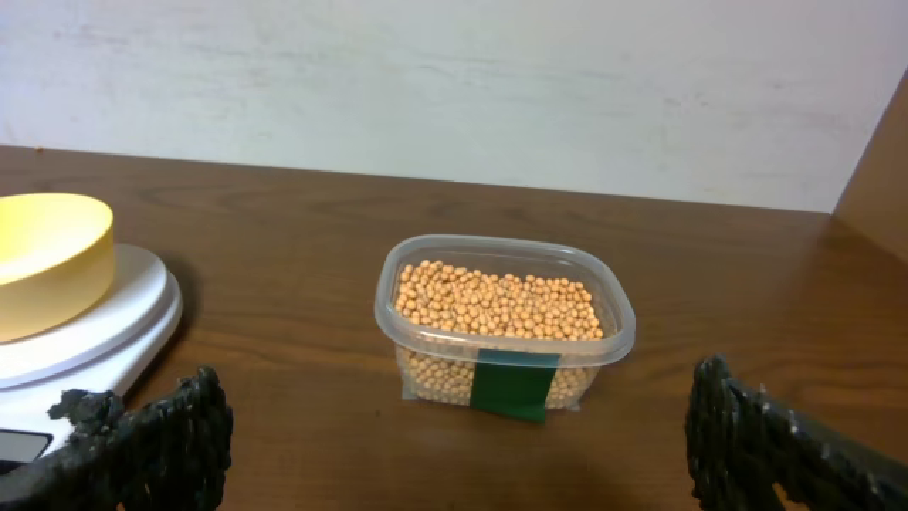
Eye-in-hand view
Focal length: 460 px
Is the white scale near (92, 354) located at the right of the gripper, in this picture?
No.
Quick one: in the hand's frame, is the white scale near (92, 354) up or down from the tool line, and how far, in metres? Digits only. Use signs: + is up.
-0.093
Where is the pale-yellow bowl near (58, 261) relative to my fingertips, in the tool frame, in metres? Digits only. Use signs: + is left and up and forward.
(0.215, -0.037, 0.152)
